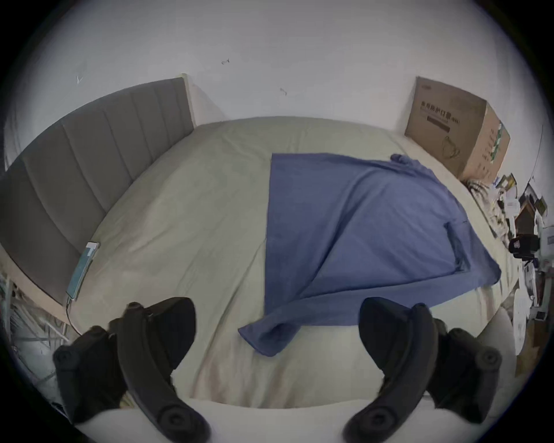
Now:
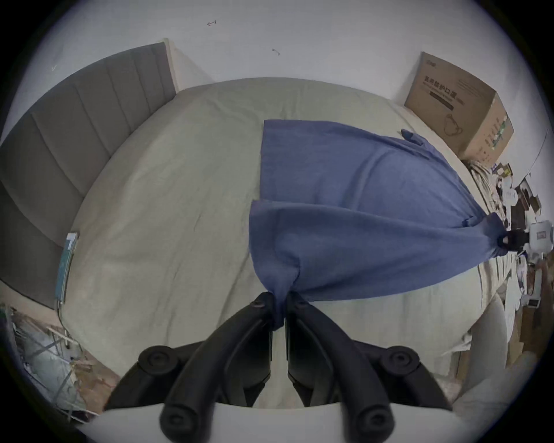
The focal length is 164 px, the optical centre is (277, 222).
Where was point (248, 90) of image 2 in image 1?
[258, 128]
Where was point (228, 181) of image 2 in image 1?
[237, 211]
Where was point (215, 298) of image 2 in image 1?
[220, 305]
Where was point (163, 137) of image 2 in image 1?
[182, 168]
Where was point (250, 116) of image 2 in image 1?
[259, 154]
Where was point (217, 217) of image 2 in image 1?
[227, 239]
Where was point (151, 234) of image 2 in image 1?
[169, 250]
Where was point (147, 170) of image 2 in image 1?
[167, 197]
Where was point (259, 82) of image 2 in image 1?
[268, 119]
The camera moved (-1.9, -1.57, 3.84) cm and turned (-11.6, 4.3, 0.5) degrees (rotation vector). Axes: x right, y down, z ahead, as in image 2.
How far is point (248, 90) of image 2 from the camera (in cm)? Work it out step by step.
Same point in image 1: (258, 128)
Lens distortion: too large to triangulate
Estimated depth ~ 51.1 cm
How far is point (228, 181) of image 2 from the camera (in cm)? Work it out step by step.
Same point in image 1: (237, 211)
Lens distortion: small
Corrected for the turn = (237, 211) rotated by (11.6, -4.3, -0.5) degrees = (222, 176)
Shift in x = 222 - 228 = -6 px, too small to triangulate
Estimated depth ~ 24.7 cm
